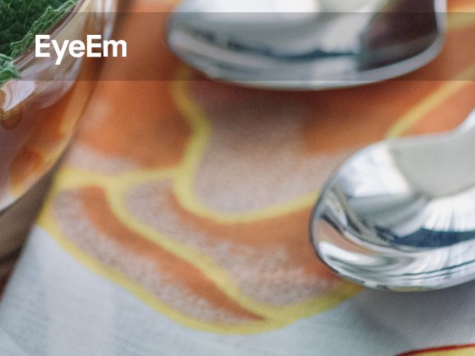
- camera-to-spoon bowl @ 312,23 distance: 12.6 inches
